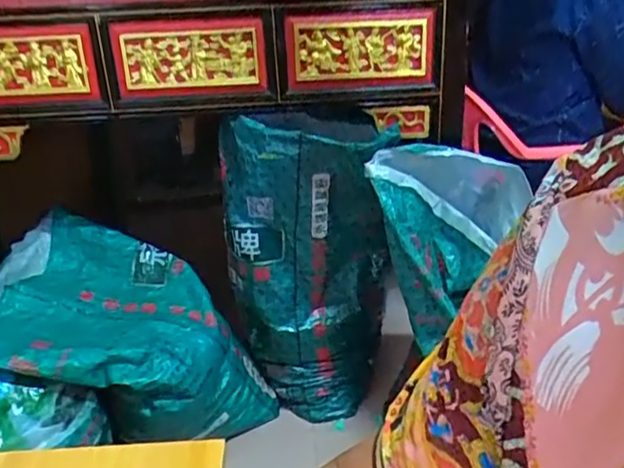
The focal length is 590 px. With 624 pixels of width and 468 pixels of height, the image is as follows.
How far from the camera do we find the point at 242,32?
0.895 meters

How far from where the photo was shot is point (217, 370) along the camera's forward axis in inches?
43.08

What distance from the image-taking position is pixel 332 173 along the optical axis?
101.4cm

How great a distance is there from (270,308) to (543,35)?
0.717m

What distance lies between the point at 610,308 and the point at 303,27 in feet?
2.542

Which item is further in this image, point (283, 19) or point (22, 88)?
point (22, 88)

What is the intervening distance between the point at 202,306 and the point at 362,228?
0.337 meters

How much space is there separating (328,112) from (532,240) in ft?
2.537

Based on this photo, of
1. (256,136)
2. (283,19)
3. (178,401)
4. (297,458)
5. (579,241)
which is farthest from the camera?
(297,458)

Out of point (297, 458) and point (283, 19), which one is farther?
point (297, 458)

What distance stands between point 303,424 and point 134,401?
1.177 feet

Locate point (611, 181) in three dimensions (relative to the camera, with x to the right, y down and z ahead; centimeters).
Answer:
(11.3, -2.0, 22.2)

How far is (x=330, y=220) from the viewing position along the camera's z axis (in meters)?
1.074

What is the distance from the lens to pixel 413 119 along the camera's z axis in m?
1.038

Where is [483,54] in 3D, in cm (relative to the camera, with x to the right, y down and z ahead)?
(29.5, -30.7, 101.4)

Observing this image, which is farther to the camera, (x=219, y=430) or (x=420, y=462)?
(x=219, y=430)

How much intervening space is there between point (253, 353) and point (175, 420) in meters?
0.219

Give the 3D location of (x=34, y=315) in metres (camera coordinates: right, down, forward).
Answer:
(-0.498, 0.147, 1.062)

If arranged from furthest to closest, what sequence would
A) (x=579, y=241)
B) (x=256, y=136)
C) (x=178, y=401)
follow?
(x=178, y=401), (x=256, y=136), (x=579, y=241)

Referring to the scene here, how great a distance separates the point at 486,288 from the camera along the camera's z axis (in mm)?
273

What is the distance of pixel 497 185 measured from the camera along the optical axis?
1.061 meters

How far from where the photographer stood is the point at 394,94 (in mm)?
1004

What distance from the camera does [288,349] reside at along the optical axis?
1.179m
